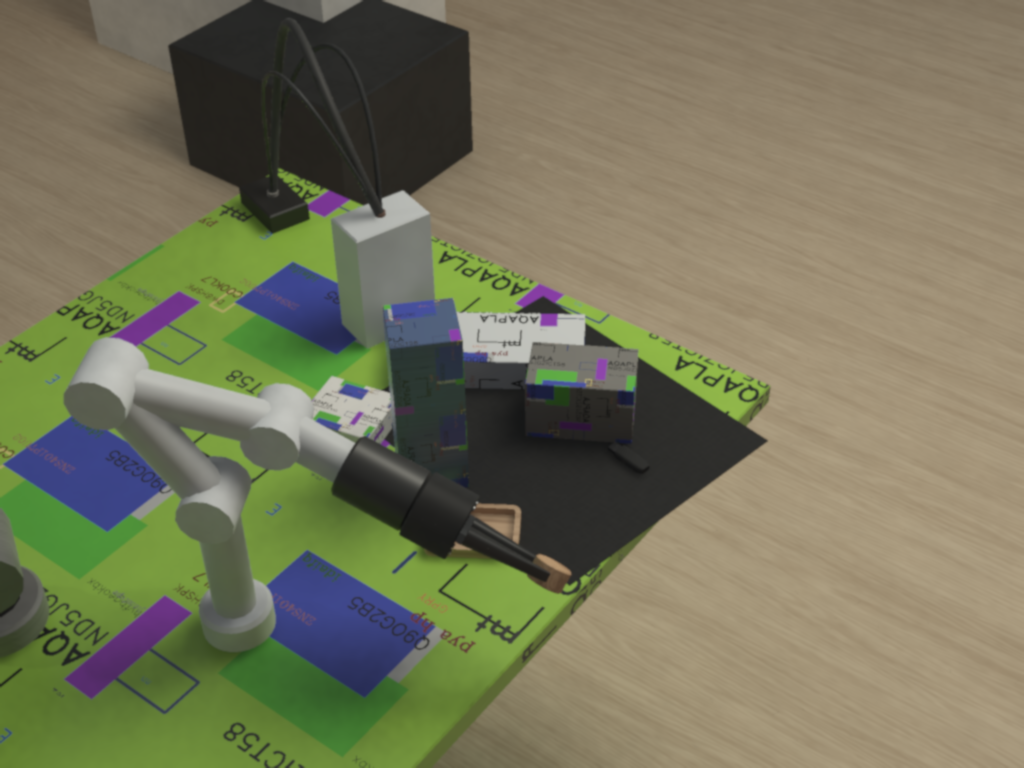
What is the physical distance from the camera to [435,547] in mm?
1283

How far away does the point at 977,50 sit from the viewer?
3590 millimetres

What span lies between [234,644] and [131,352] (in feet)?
1.049

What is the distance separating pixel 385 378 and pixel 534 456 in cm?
21.7

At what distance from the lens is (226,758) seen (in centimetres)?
132.1

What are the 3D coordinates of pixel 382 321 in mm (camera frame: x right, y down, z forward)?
(-153, -74, 1738)

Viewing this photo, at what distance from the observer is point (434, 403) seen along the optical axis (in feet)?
4.877

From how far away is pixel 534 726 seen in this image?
6.951ft

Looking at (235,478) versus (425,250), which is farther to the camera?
(425,250)

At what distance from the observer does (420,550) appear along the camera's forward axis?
1507 millimetres

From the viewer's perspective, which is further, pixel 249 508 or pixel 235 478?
pixel 249 508

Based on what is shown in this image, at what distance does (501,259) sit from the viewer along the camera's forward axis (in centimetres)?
296.9

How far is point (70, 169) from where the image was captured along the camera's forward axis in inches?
127.44

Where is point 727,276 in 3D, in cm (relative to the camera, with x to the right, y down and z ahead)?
(42.6, -21.3, 291.7)

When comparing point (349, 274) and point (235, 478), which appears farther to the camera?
point (349, 274)

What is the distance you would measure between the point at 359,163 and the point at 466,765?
2.946ft

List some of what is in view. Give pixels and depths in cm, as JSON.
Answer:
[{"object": "box", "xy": [581, 392], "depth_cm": 157.9}]

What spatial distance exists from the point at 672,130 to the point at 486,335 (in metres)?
1.753
